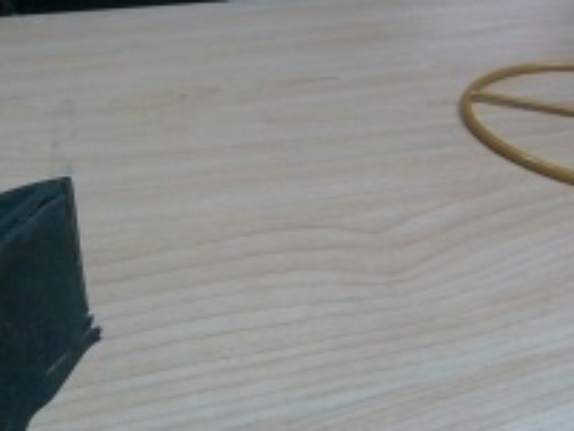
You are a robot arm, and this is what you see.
Let me know the depth of the point at x=229, y=84. Give it in inches. A rough figure will do. Just the number.
Answer:
14
What's the distance from my viewpoint to the point at x=378, y=366, in inches? A rough figure will do. Just the number.
Answer:
7
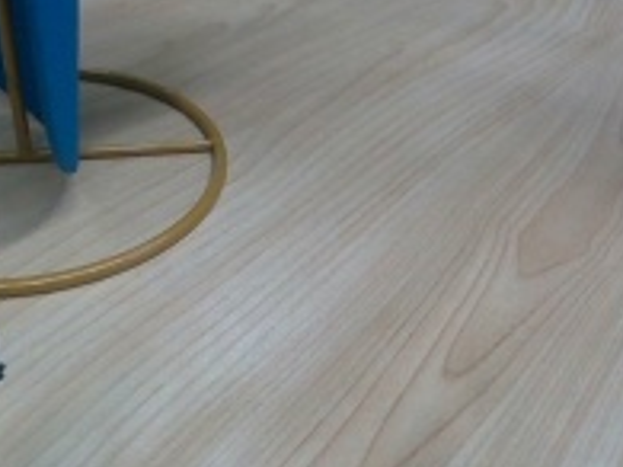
Let me know the depth of the point at x=432, y=391. Give it in inches. A rough figure will do. Just the number.
Answer:
8
What's the distance from my viewpoint to the point at x=439, y=177, in inches? A rough figure will do. Just the number.
Answer:
11
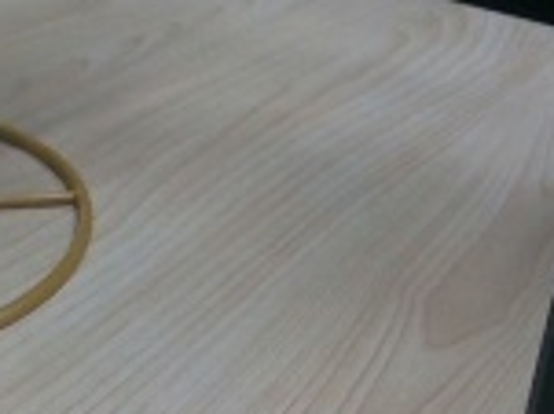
Let me know the depth of the point at x=335, y=16. Give it in inches. A rough figure will do. Just the number.
Answer:
21
What's the distance from my viewpoint to the point at x=78, y=309, in inches? A rough figure will do. Just the number.
Answer:
9
